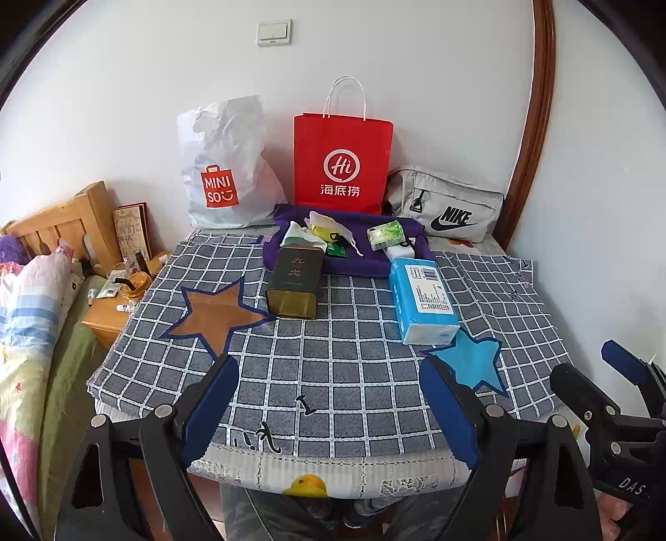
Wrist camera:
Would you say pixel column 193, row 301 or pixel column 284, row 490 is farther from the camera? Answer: Pixel column 193, row 301 is more distant.
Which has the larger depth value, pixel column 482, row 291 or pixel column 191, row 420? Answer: I think pixel column 482, row 291.
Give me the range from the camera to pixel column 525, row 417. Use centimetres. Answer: Approximately 28.2 centimeters.
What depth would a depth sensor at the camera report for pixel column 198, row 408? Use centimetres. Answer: It's 7.2 centimeters away.
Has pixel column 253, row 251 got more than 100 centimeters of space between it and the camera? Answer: No
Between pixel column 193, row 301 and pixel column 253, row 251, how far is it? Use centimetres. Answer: Roughly 18.1 centimeters in a straight line.
